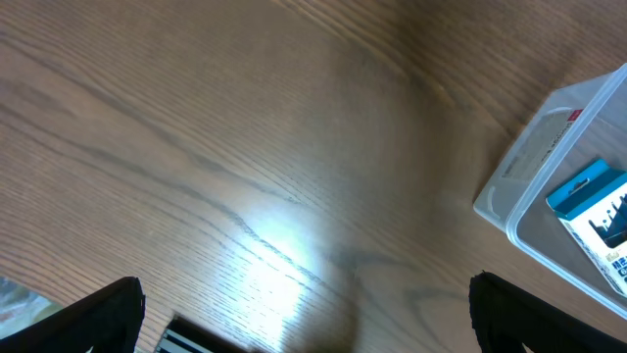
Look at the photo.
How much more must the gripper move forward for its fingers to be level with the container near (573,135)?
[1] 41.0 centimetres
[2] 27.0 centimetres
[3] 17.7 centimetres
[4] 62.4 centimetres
[3]
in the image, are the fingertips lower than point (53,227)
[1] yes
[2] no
[1]
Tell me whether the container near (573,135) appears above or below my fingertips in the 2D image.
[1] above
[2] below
[1]
